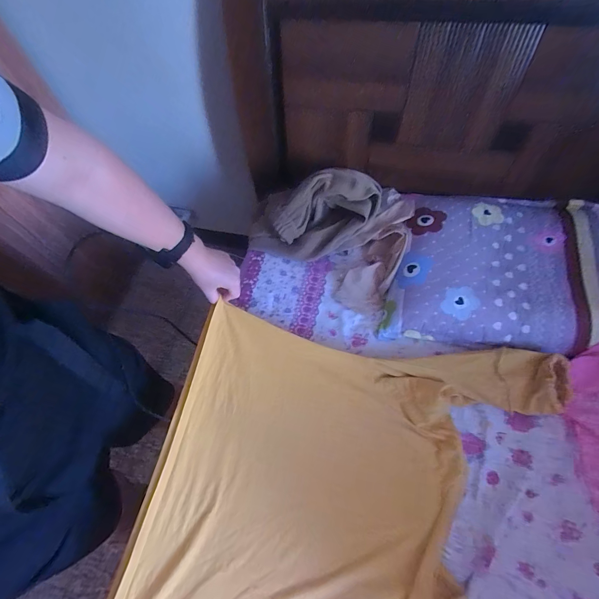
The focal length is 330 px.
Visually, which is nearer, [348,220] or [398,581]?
[398,581]

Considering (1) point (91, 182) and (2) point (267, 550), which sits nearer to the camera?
(1) point (91, 182)

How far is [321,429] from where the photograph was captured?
2.201ft

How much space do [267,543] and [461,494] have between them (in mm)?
370

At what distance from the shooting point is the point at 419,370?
71.1 centimetres

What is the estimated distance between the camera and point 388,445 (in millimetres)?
662

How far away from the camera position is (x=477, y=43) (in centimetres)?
66.7

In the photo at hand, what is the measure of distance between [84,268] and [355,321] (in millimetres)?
622

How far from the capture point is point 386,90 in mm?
820

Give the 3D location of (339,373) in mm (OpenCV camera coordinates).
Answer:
(86, 160, 707)

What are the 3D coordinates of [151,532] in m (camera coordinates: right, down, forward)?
(-0.241, 0.379, 0.531)

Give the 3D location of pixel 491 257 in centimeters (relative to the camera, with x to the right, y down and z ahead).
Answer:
(45.3, -10.0, 76.7)

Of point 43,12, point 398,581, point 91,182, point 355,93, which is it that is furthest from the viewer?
point 43,12

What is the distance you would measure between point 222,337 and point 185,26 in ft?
3.037

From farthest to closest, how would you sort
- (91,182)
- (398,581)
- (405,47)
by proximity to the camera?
(405,47) > (398,581) > (91,182)

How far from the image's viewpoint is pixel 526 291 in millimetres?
726

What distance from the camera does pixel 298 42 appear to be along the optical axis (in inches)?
30.22

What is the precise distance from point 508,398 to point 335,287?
1.461ft

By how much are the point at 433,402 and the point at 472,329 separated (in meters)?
0.189

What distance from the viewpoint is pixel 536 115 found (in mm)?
729

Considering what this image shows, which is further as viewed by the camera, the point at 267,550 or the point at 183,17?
the point at 183,17

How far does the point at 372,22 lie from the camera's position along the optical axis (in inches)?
25.49

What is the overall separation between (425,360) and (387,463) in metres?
0.231
